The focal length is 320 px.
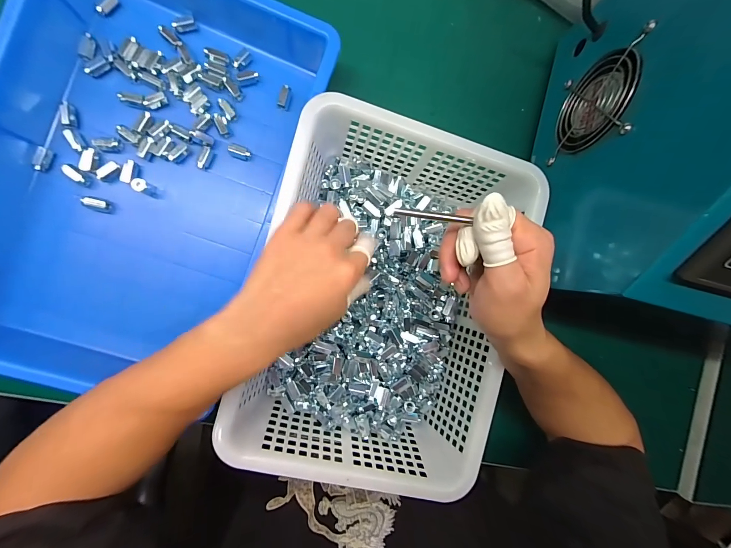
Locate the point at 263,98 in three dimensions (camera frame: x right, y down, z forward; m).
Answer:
(-0.106, -0.181, 0.336)

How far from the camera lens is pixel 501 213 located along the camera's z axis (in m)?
0.195

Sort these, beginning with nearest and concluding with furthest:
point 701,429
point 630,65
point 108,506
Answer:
point 108,506
point 630,65
point 701,429

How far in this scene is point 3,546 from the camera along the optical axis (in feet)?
0.650

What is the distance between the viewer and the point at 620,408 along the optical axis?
0.314 metres

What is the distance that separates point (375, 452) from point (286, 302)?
187mm

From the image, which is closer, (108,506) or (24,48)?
(108,506)

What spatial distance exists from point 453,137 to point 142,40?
31.2cm

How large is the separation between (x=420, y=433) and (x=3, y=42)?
498 millimetres

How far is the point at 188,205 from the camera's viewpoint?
33.3 cm

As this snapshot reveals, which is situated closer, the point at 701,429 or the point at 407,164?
the point at 407,164

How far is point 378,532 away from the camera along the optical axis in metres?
0.267

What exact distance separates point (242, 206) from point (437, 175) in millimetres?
205

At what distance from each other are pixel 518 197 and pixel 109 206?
39.6 cm

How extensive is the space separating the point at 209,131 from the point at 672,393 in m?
0.645

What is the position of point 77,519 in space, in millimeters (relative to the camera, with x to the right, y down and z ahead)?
(-187, 160, 211)

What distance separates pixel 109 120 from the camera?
308mm

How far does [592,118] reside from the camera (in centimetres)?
29.3

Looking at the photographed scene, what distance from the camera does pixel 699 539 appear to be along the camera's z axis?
0.656 metres

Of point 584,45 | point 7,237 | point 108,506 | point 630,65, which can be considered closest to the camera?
point 108,506

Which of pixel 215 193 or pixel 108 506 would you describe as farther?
pixel 215 193

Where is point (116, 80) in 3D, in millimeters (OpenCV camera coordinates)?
(-239, -185, 310)

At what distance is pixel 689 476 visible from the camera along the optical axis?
1.436ft
